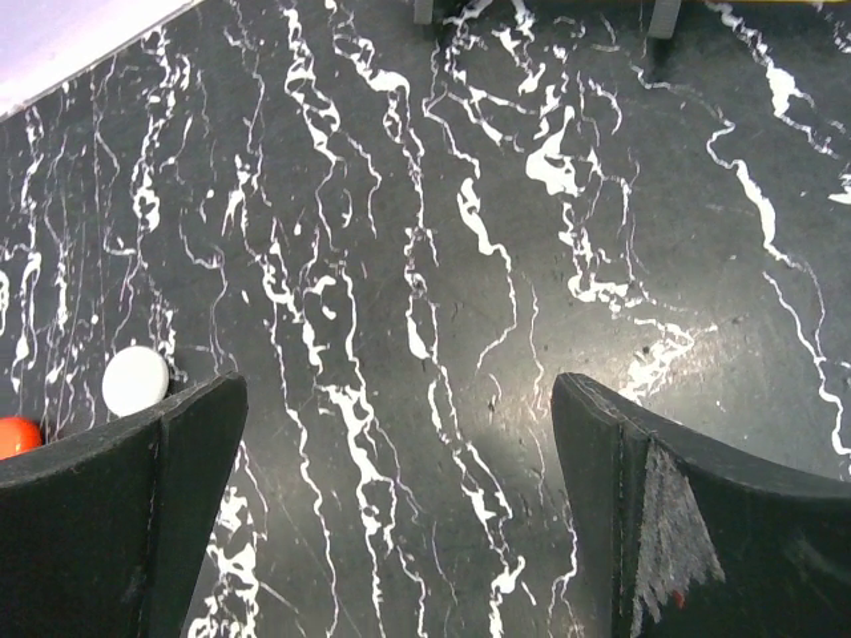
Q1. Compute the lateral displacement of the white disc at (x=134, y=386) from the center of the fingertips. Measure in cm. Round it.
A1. left: 19 centimeters

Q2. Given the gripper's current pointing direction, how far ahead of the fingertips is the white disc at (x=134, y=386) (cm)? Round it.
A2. 12 centimeters

